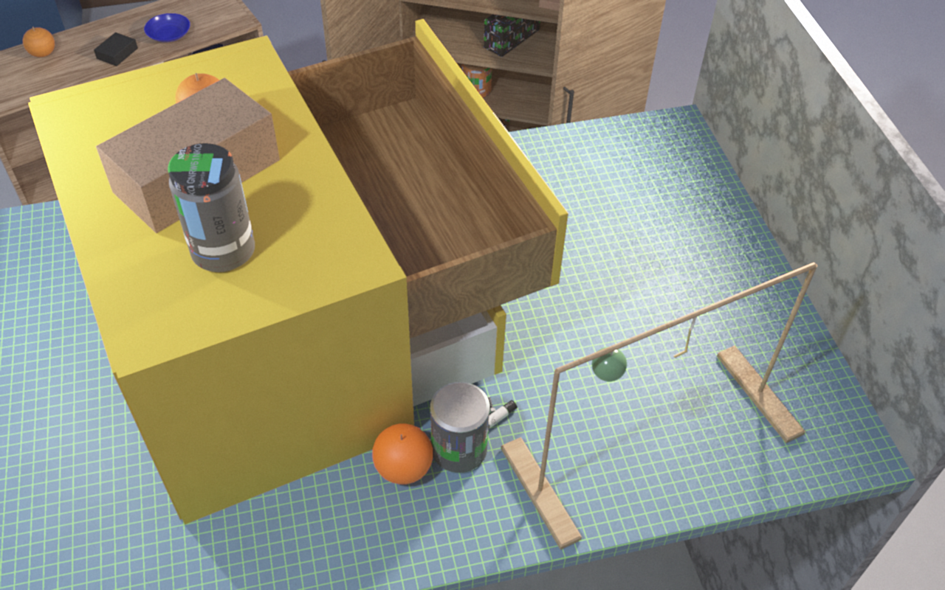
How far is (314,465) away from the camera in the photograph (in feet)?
4.229

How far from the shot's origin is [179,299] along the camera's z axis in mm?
1067

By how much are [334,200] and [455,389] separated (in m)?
0.283

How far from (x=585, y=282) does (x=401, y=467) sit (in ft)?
1.452

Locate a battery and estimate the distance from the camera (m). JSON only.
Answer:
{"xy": [502, 413], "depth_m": 1.349}

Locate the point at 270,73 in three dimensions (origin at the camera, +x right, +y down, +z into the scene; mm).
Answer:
(-265, -291, 1310)

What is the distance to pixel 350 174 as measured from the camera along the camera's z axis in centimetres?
140.7

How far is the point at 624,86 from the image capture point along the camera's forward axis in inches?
103.20

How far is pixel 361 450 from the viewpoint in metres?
1.314

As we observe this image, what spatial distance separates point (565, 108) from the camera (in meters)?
2.525

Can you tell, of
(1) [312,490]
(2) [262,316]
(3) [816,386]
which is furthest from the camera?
(3) [816,386]

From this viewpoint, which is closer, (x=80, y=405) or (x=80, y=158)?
(x=80, y=158)

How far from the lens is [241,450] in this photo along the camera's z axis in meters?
1.191

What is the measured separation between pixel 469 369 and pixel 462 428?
0.139 metres

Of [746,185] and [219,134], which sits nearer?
[219,134]

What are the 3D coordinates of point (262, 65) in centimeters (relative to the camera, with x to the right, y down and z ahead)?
(-27.8, -30.4, 132.1)

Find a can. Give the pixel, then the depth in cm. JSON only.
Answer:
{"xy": [459, 427], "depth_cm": 122.1}

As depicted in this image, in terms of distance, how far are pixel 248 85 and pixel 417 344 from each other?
16.54 inches

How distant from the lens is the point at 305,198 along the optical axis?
1.165m
